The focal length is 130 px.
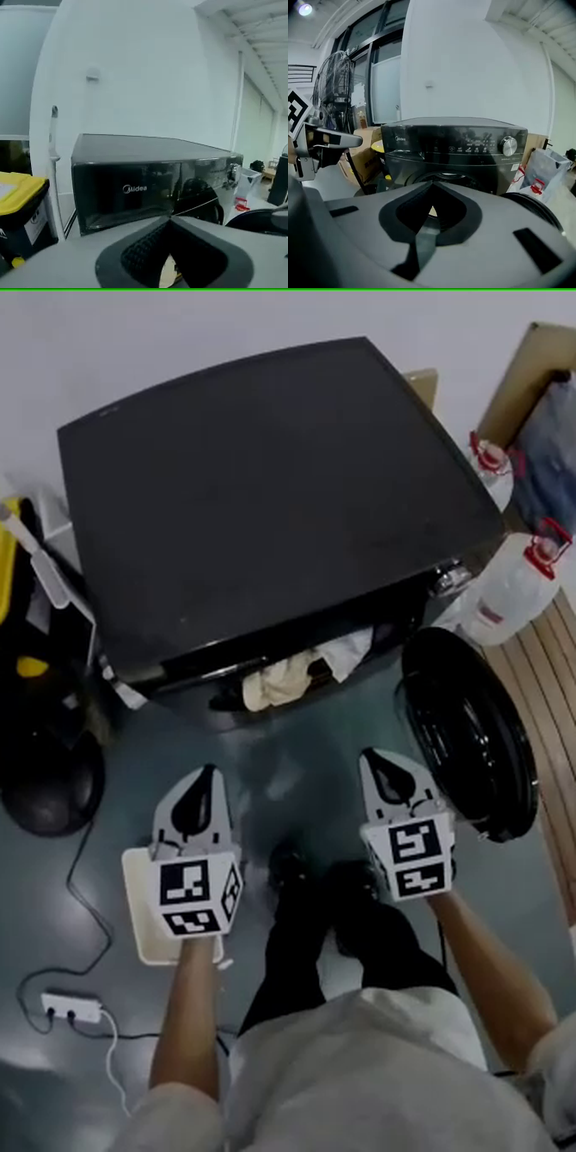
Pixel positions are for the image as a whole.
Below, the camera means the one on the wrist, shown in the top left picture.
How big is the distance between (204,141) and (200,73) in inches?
31.20

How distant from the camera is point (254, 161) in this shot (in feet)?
9.82

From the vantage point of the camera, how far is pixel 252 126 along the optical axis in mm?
2464

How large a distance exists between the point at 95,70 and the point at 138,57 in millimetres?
357

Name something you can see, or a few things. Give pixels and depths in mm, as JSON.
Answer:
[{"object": "machine", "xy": [143, 179], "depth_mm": 241}]

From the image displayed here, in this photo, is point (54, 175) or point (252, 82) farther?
point (252, 82)

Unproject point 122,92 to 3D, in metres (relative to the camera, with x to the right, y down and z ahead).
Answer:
(-0.166, -0.385, 0.951)

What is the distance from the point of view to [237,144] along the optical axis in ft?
7.23

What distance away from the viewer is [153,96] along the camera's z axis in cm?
106.4

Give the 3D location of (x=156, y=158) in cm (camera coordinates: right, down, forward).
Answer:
(2.5, 3.1, 26.8)

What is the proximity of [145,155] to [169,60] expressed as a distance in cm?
111.8

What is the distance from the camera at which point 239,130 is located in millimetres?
2146

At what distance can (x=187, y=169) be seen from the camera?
281 millimetres

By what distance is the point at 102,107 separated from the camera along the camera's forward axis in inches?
35.86

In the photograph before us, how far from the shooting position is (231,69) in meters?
1.52

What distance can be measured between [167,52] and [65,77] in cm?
85.6

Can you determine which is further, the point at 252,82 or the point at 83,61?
the point at 252,82

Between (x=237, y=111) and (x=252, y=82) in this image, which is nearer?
(x=237, y=111)
